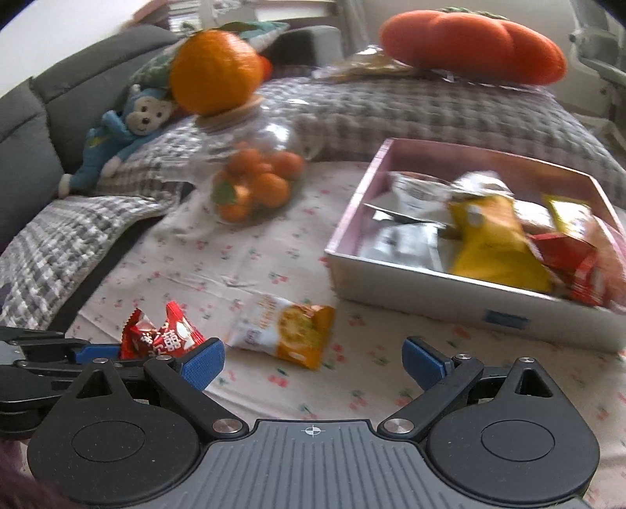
**Compute the depth of the orange-and-white snack packet near (288,331) in camera coordinates. I need it in cm.**
20.0

**What distance separates the pink-lined box near (352,269) from the camera? I need it in cm.**
18.8

**Does the camera see the point at (264,152) at a greater distance than the point at (241,334)? Reply YES or NO.**
YES.

**Estimate how far from the lens the cherry-print cloth near (243,266) is. I need it in cm.**
27.1

**How much distance lies between the pink-lined box near (352,269) and the cherry-print cloth near (243,266), point to point? I need it in cm.**
12.4

